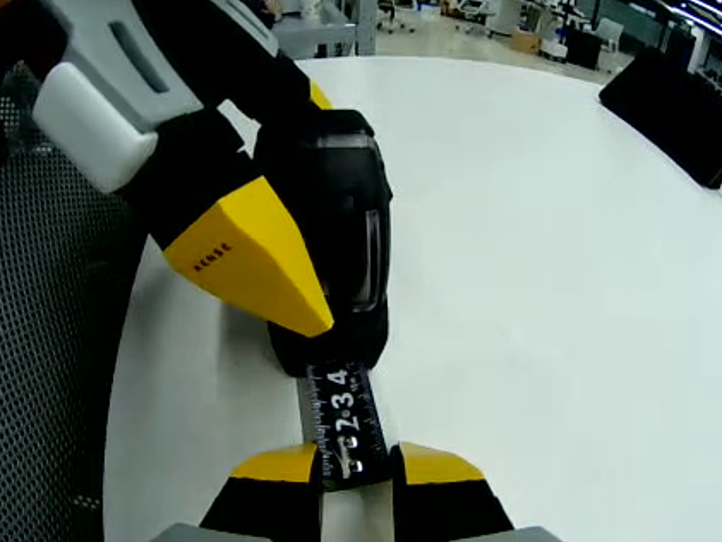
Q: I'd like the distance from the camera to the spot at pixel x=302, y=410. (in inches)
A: approx. 5.3 inches
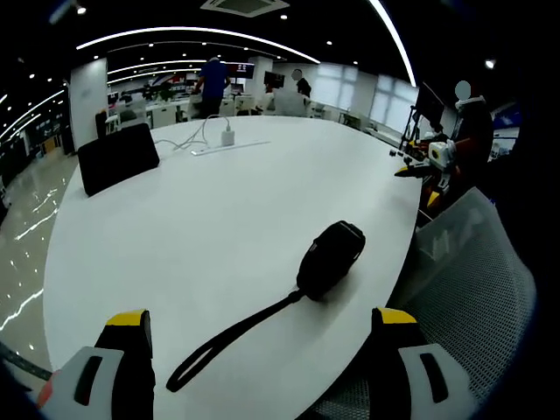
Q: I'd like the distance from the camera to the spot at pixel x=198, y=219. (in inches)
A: approx. 11.7 inches
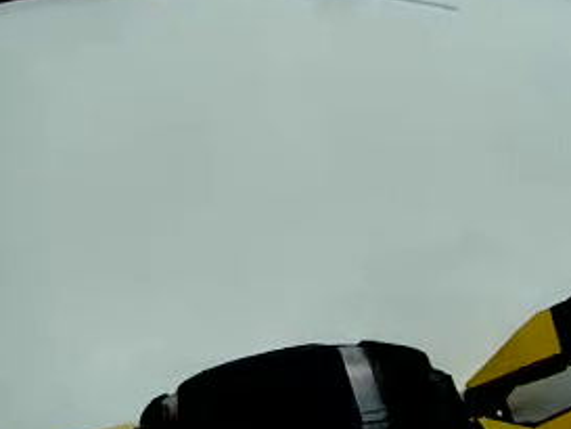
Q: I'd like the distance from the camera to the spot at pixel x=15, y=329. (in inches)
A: approx. 6.2 inches
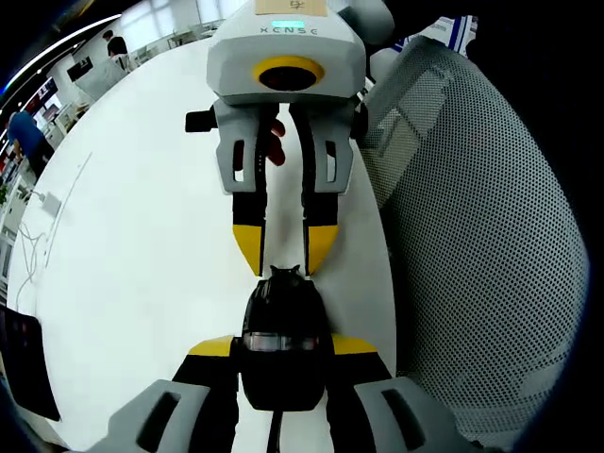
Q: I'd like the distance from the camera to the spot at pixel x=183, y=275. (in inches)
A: approx. 7.0 inches
